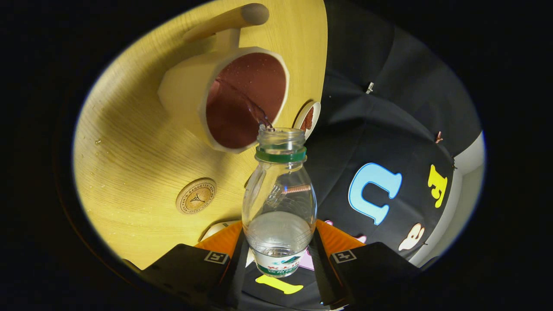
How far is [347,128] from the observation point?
737 millimetres

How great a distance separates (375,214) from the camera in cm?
54.3

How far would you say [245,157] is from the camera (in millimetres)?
349

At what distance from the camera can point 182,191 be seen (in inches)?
8.03

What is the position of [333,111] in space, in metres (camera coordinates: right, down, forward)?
(0.340, -0.360, 0.799)

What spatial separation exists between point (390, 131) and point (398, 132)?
7.0cm

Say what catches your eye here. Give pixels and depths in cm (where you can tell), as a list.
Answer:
- bottle (279, 194): 9.2 cm
- cup (224, 96)
- round coaster (196, 196): 24.2 cm
- table (129, 172)
- small disc (308, 118)

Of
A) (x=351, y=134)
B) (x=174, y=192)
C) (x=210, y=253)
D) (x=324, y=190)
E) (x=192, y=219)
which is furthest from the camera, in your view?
(x=351, y=134)

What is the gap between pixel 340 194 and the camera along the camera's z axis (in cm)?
60.8

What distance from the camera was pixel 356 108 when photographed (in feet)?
2.560

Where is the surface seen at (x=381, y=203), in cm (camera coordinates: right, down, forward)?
(51.8, 24.7, 55.4)

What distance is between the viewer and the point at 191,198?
0.230m

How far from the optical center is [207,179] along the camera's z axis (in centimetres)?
25.3

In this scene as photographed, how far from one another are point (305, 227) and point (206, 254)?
0.076m

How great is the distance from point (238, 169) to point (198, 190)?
0.410ft

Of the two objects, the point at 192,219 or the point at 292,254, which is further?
the point at 192,219

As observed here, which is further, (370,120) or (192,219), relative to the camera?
(370,120)

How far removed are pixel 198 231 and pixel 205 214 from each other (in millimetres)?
76
